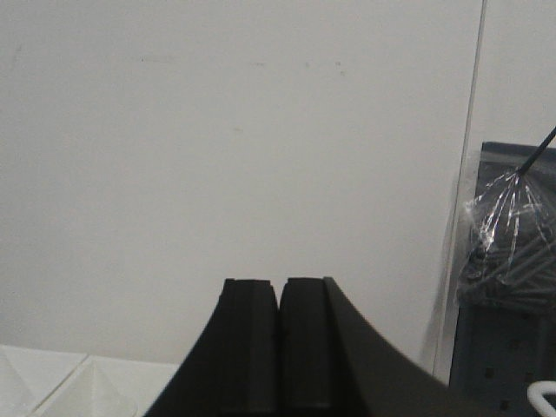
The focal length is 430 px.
I want to know how far the point at (48, 100) is from the camera. I need it in millimetres. Answer: 767
So how far away from us is the point at (124, 349) in this picture in millimetres? Answer: 797
Could you estimate how far the point at (58, 315) is from the camera in millimetres? Answer: 794
In this picture, how far from the camera is the point at (223, 354) in millimetres? Answer: 81
Which is further off, the point at (503, 41) or the point at (264, 383)? Answer: point at (503, 41)
